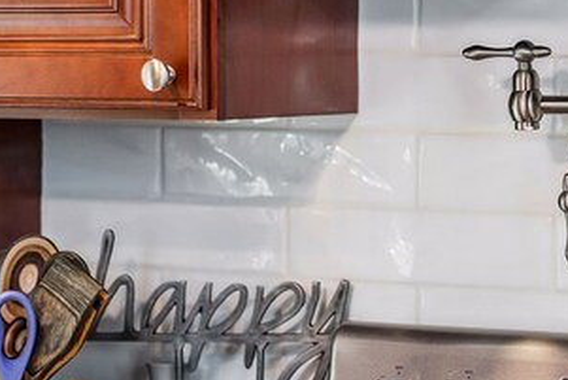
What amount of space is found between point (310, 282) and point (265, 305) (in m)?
0.06

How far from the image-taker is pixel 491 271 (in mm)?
1942

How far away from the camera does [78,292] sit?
193cm

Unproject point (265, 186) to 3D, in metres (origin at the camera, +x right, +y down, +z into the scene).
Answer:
(-0.02, 0.00, 2.05)

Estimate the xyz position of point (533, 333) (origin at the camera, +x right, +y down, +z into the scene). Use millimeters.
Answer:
(242, 140, 1890)

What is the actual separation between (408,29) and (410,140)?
112 mm

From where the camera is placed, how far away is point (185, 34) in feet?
5.82

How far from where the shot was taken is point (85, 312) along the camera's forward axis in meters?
1.93

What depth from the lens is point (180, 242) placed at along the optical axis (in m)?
2.10

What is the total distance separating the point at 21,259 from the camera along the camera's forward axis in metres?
1.96

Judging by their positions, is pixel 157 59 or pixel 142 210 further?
pixel 142 210

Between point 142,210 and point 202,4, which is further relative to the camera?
point 142,210

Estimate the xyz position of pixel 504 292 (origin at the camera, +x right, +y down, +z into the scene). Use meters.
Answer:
(0.22, 0.10, 1.93)

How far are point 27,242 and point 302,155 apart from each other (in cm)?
30

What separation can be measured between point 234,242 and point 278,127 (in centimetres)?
13

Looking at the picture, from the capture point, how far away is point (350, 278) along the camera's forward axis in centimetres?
201

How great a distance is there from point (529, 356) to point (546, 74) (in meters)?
0.28

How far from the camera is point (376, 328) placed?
6.35ft

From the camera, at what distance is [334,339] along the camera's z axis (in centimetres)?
194

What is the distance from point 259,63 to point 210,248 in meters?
0.30
